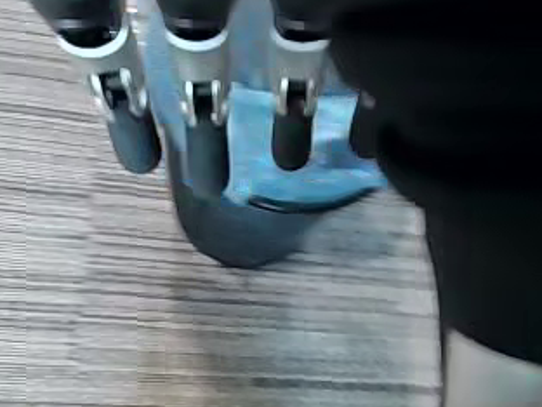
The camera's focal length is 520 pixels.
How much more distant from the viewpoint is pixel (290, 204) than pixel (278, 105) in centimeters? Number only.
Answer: 16.0
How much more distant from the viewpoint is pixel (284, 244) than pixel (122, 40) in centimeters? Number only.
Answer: 43.9
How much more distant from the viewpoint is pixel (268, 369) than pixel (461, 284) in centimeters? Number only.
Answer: 51.5
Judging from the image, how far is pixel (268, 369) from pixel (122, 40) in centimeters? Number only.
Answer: 50.7
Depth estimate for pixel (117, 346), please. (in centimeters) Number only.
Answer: 55.0
